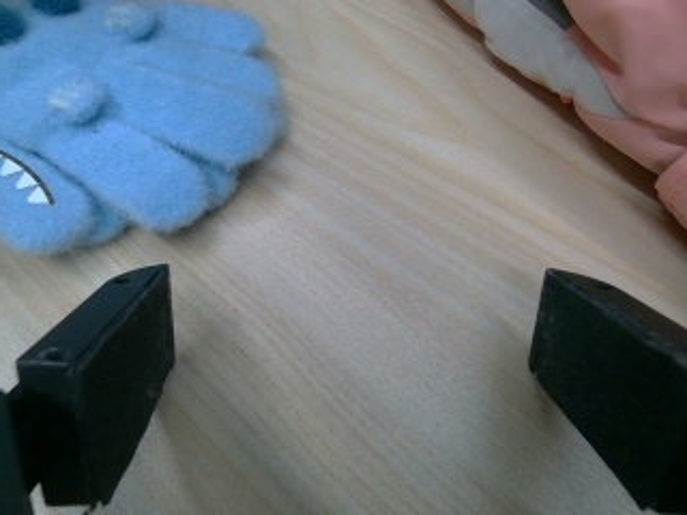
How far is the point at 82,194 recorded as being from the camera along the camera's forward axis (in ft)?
0.353

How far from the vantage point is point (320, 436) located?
0.317ft

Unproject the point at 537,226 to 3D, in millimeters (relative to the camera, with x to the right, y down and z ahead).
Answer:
(50, -8, 125)

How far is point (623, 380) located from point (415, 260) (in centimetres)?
5.5

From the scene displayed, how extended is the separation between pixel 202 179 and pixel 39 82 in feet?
0.165

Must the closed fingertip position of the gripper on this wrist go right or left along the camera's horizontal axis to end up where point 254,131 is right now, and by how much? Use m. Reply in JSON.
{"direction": "left", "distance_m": 0.024}

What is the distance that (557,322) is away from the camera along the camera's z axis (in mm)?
87

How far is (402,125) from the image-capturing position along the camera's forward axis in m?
0.139

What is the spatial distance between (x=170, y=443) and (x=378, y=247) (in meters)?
0.066

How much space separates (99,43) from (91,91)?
0.76 inches

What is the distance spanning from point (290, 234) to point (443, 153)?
51mm

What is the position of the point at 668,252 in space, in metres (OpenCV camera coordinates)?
(0.082, -0.001, 0.124)

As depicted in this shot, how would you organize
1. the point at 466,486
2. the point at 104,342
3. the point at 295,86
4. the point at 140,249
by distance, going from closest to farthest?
the point at 104,342 < the point at 466,486 < the point at 140,249 < the point at 295,86

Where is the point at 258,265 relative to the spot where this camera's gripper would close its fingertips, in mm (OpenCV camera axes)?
(-21, -7, 2)

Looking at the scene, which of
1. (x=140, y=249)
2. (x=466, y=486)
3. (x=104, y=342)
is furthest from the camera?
(x=140, y=249)

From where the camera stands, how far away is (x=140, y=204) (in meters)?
0.106

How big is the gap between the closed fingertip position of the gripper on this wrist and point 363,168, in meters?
0.038

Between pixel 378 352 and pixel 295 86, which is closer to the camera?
pixel 378 352

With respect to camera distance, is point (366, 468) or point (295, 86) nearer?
point (366, 468)

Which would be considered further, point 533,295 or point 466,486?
point 533,295

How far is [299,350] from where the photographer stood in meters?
0.105

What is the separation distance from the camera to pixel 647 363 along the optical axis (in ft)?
0.221

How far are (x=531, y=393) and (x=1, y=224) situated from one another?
0.405ft

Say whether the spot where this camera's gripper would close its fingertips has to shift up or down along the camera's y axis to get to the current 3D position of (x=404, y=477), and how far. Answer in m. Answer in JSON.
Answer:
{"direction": "down", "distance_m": 0.036}

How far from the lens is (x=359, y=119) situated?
0.140m

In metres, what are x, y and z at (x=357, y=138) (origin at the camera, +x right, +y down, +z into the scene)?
(0.004, -0.035, 0.136)

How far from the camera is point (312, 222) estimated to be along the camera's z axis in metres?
0.122
